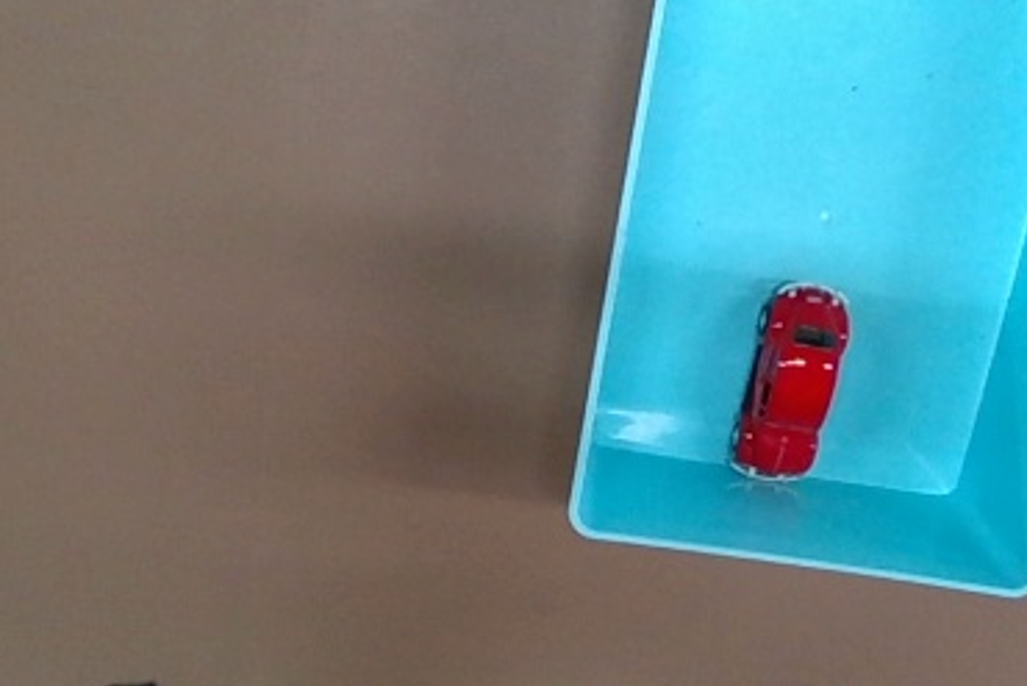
I want a half-size crop that includes the red beetle toy. Which half do I discard, right or left?
left
Suppose a robot drags the red beetle toy a little to the right. Relative to the image, is that toward the centre or away from the centre?
away from the centre
